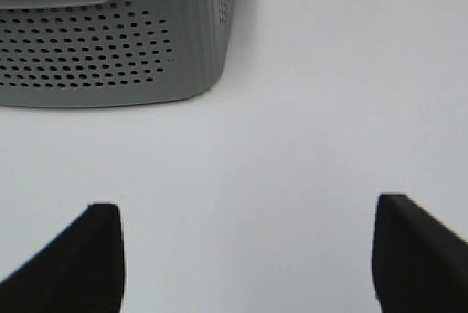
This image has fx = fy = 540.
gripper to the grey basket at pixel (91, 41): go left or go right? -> Left, judging by the image.
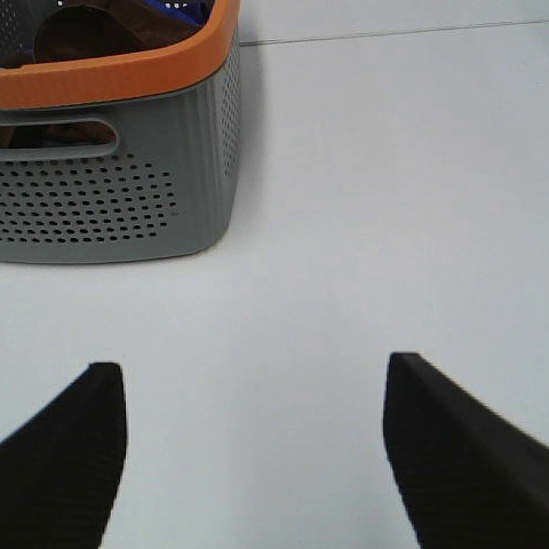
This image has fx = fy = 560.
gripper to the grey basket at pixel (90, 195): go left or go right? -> Left, judging by the image.
